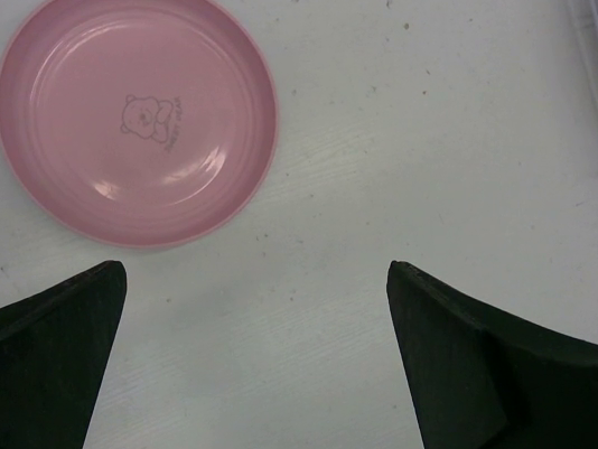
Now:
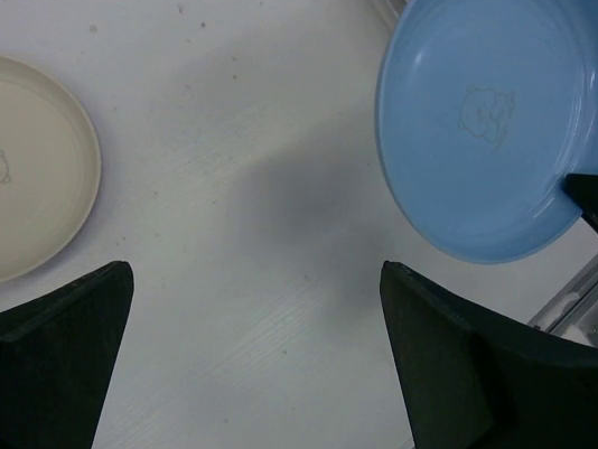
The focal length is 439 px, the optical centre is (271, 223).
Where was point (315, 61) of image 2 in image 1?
[508, 98]
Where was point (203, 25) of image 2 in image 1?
[405, 26]
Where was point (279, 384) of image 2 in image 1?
[379, 439]
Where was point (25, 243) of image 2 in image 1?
[164, 211]
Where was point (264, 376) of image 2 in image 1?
[366, 426]
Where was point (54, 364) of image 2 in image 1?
on the gripper
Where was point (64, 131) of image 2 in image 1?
[237, 101]
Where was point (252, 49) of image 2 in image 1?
[448, 67]
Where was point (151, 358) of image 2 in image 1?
[258, 374]
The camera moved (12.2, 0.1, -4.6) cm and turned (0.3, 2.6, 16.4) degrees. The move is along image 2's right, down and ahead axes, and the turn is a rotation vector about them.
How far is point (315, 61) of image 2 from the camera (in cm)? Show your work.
Same point in image 1: (508, 98)
Lens distortion: small
Without the rotation = (508, 98) rotated by (-0.3, -2.6, -16.4) degrees = (440, 45)
Disparity in x = 440 - 315 = 125 px
Pixels from centre = 440 - 271 = 169 px
Depth = (focal length * move right - pixels from centre * move ahead) / disparity = (439 * 12.2 - 169 * (-4.6)) / 125 = (5355.8 - (-777.4)) / 125 = 6133.2 / 125 = 49.1 cm
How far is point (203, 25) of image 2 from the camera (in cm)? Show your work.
Same point in image 1: (405, 26)
Lens distortion: small
Without the rotation = (405, 26) rotated by (-0.3, -2.6, -16.4) degrees = (324, 4)
Disparity in x = 324 - 203 = 121 px
Pixels from centre = 324 - 271 = 53 px
Depth = (focal length * move right - pixels from centre * move ahead) / disparity = (439 * 12.2 - 53 * (-4.6)) / 121 = (5355.8 - (-243.8)) / 121 = 5599.6 / 121 = 46.3 cm
